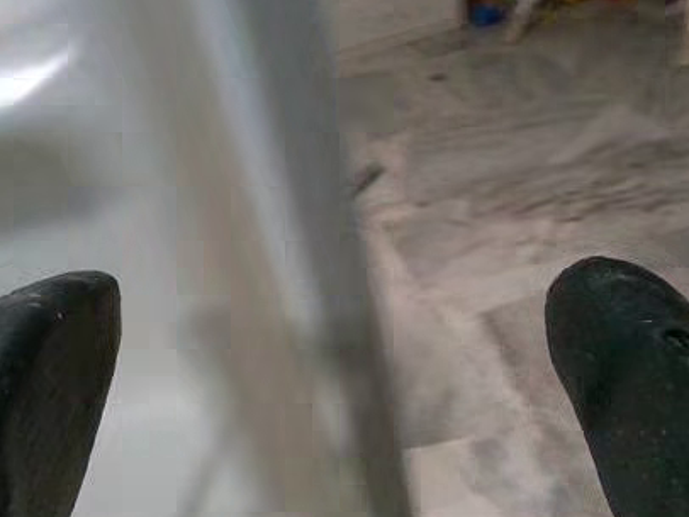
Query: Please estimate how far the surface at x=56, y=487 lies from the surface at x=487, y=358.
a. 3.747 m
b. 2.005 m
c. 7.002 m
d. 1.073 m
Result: d
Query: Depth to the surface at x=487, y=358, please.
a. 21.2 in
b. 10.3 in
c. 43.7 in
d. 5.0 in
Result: c
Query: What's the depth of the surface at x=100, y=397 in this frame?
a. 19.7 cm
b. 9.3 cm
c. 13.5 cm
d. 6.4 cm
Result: b
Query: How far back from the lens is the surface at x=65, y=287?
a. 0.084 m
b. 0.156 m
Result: a
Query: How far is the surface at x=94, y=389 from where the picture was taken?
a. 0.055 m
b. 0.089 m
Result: b
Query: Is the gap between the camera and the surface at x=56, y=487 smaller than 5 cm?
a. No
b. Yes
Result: a
